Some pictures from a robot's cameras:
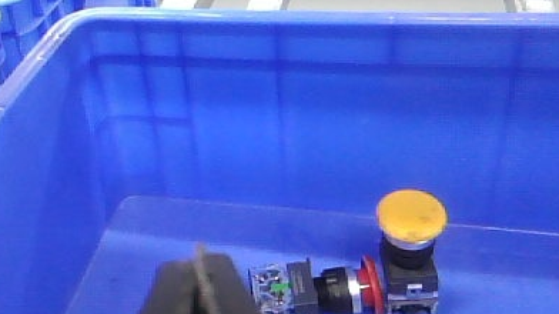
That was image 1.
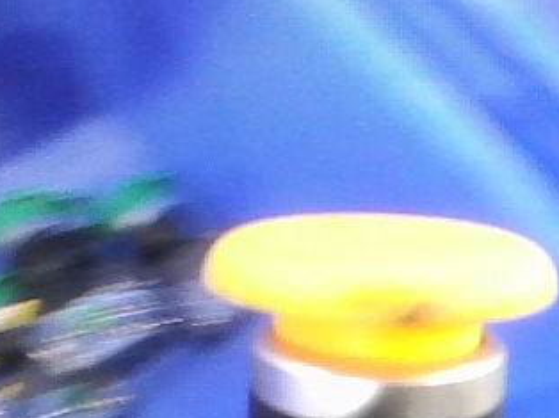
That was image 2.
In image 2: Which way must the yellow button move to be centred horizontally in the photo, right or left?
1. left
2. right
1
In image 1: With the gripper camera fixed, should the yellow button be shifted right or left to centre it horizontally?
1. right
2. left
2
